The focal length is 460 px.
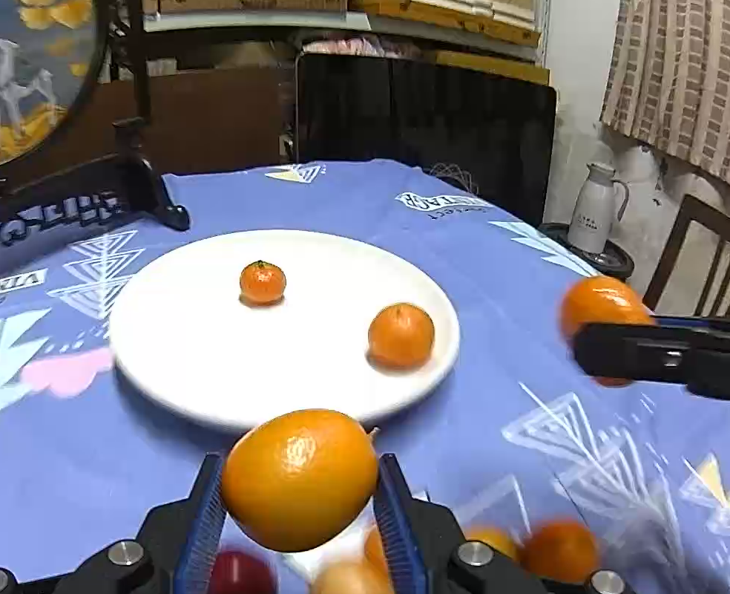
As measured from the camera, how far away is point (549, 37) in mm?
1514

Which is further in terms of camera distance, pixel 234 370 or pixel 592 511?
pixel 234 370

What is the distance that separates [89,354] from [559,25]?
189.4 centimetres

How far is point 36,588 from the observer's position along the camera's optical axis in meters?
0.054

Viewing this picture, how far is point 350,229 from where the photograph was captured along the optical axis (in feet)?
1.751

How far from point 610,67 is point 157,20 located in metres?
1.430

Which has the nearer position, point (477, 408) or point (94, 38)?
point (477, 408)

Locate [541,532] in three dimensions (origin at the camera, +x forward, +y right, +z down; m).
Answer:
(0.194, 0.092, 0.112)

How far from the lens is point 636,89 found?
119.8 cm

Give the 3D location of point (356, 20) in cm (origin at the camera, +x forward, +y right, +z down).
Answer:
(121.6, 0.4, -84.8)

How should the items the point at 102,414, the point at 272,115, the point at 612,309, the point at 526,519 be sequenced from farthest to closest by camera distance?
the point at 272,115 → the point at 102,414 → the point at 526,519 → the point at 612,309

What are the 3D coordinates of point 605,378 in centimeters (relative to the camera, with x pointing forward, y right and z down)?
(13.5, 8.1, 2.4)

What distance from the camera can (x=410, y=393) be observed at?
0.852 ft

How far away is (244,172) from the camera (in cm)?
69.5

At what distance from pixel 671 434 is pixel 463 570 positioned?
13.02 inches

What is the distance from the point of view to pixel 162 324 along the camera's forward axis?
0.326 metres

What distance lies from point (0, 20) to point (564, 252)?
69.3 cm

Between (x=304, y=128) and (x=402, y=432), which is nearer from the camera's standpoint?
(x=402, y=432)

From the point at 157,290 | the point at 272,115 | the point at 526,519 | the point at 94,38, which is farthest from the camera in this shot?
the point at 272,115

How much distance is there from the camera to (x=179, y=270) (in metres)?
0.374

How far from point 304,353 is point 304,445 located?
0.232 m

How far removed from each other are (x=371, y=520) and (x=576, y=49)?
1.807 metres

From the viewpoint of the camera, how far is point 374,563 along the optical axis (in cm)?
17.1
